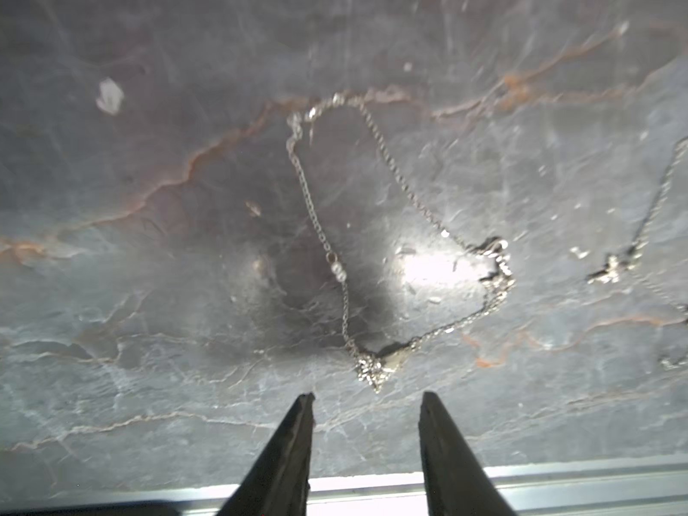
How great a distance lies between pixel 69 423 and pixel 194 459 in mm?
48

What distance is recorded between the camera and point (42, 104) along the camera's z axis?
82mm

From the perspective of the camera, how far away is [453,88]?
0.085 metres

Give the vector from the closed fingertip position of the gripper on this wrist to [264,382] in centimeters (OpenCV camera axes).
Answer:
(-3.8, -0.1, 2.3)

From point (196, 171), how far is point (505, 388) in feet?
0.492

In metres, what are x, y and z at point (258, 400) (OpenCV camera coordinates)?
(-0.034, 0.055, 0.123)

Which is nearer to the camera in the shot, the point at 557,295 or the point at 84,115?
the point at 84,115

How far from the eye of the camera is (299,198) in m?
0.094

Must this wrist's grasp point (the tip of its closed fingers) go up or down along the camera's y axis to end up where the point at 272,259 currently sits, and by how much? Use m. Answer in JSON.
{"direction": "up", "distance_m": 0.048}

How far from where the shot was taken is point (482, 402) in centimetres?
13.2

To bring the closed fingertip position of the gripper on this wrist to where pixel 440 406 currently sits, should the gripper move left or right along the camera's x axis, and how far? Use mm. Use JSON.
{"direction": "right", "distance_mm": 22}

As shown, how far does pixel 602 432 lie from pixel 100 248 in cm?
23.8

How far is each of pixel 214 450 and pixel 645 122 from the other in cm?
20.5

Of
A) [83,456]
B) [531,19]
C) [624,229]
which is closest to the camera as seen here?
[531,19]

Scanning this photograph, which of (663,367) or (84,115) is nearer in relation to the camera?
(84,115)

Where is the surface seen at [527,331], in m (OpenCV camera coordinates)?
(0.079, 0.030, 0.119)

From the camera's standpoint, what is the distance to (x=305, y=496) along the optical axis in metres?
0.090

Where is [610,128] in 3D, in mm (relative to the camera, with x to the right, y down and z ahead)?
(92, -42, 92)

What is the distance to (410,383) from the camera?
12.5 centimetres

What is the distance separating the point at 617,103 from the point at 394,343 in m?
0.111

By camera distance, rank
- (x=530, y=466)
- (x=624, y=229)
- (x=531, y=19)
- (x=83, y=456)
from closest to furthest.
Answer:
(x=531, y=19), (x=624, y=229), (x=83, y=456), (x=530, y=466)

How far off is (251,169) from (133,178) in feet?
0.113

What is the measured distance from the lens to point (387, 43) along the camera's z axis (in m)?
0.080

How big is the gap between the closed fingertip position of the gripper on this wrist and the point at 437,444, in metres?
0.030

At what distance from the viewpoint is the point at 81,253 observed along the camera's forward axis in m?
0.097

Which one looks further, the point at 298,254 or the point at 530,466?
the point at 530,466

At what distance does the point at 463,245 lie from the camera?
0.103 metres
